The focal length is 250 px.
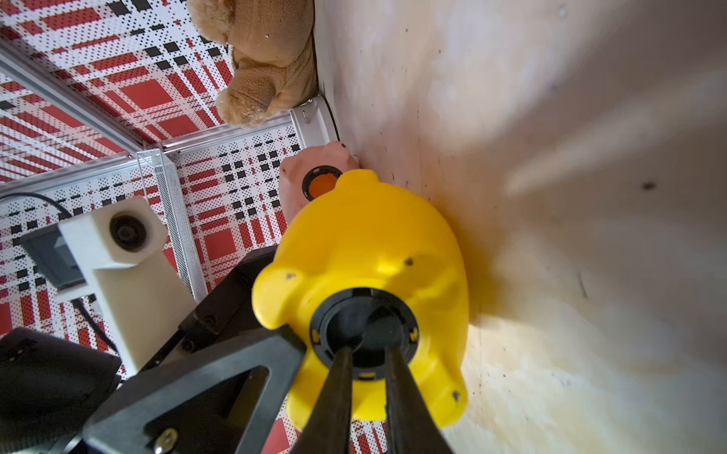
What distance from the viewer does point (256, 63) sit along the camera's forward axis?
1.014 ft

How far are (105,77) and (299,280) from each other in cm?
70.0

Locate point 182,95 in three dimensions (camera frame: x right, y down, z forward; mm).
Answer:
(-438, -284, 607)

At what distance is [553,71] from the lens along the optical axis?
0.064 meters

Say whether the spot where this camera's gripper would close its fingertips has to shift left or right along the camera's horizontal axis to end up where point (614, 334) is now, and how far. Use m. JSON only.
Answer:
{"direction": "right", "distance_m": 0.069}

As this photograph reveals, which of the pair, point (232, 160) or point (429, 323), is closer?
point (429, 323)

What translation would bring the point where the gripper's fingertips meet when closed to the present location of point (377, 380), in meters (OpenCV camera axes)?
(0.004, 0.013, 0.015)

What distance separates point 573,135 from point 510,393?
0.420 ft

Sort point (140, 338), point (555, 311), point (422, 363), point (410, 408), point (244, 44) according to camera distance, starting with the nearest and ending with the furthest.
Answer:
point (410, 408) < point (555, 311) < point (422, 363) < point (140, 338) < point (244, 44)

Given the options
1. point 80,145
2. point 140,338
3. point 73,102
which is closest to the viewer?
point 140,338

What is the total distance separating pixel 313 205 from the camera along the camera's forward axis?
11.9 centimetres

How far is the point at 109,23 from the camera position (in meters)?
0.433

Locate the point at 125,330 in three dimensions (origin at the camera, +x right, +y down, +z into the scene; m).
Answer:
(-0.133, 0.056, 0.141)

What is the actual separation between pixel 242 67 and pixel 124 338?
0.968 ft

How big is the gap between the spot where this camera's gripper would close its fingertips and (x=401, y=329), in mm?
20

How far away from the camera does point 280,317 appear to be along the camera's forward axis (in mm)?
103

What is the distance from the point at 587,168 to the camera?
0.064 meters

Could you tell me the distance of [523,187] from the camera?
85mm

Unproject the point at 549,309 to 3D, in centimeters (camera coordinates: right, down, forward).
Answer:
(6.6, 2.9, 9.1)

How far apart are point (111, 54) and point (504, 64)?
0.697 m

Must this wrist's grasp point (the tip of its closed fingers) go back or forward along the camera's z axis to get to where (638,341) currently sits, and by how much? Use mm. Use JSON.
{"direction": "back", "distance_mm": 30}

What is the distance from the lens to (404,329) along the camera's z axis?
105 mm

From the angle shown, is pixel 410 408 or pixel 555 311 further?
pixel 555 311

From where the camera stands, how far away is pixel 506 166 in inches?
3.50

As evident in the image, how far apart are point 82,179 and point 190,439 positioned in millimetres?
924

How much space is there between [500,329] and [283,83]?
34.9 centimetres

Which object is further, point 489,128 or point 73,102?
point 73,102
